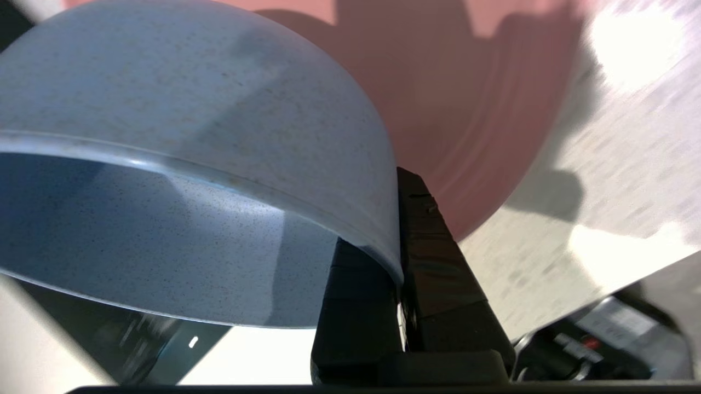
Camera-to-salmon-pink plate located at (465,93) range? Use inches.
approx. 5.1 in

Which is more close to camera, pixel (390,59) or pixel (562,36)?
pixel (562,36)

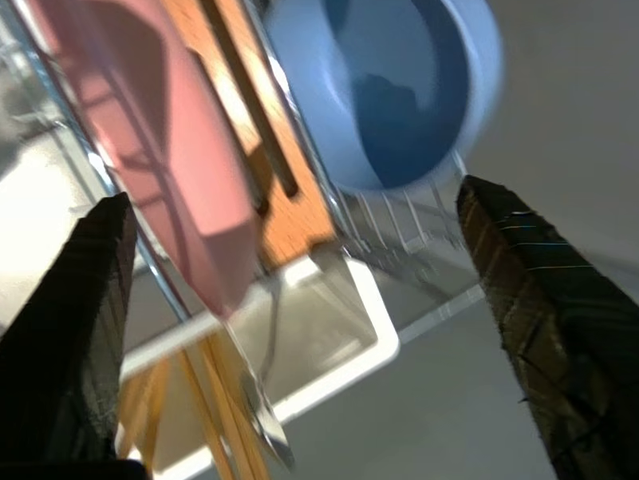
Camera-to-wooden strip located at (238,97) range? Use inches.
approx. 8.7 in

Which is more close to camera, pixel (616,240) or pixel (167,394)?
pixel (167,394)

